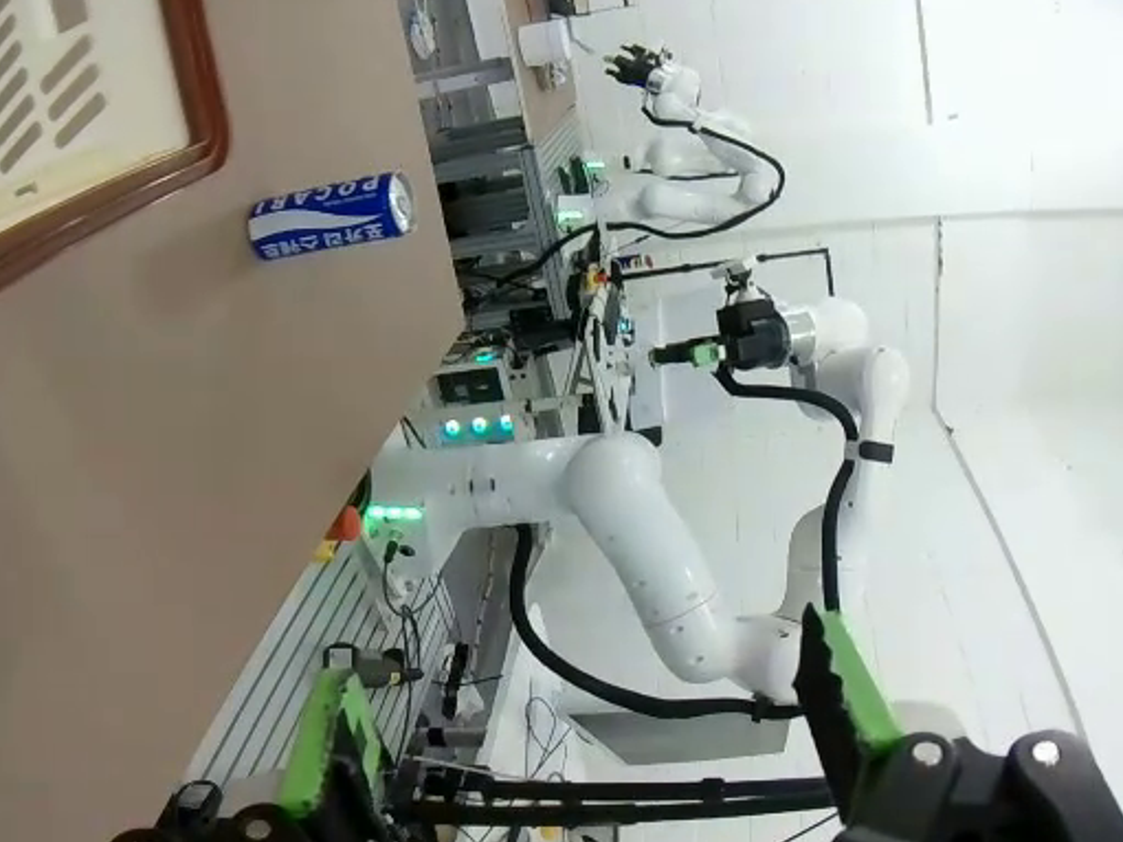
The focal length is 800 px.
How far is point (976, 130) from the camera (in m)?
3.317
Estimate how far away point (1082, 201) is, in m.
3.351
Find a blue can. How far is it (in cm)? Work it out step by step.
Pixel: (330, 218)
Opposite edges: (324, 188), (336, 247)
Apparent size = √((336 - 324)² + (247 - 188)²) = 60 px
True size ≈ 4.8 cm
Depth = focal length × true size / apparent size = 800 × 4.8 / 60 = 64.0 cm
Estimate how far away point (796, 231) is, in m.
3.821
